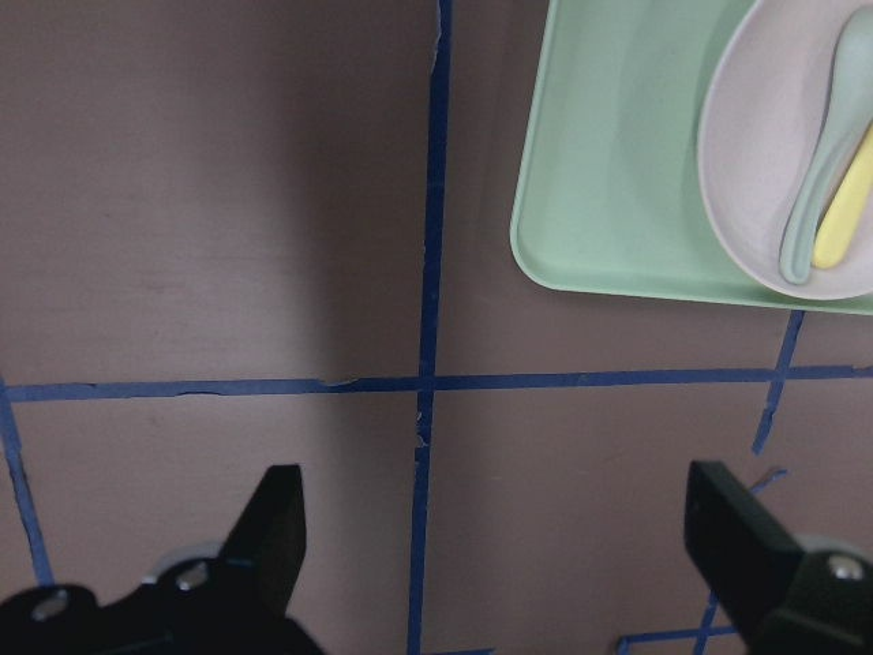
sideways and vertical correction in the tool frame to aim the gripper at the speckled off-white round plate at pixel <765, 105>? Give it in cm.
Shift 15.8 centimetres right and 11.7 centimetres up.
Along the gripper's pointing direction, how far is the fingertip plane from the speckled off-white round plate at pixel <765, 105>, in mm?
Still 223 millimetres.
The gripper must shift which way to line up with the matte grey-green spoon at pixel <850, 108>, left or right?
Pretty sure it's right.
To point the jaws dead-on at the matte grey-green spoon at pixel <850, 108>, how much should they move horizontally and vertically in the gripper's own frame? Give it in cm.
Move 20.8 centimetres right and 11.6 centimetres up.
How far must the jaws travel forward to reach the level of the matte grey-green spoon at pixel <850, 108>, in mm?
229 millimetres or so.
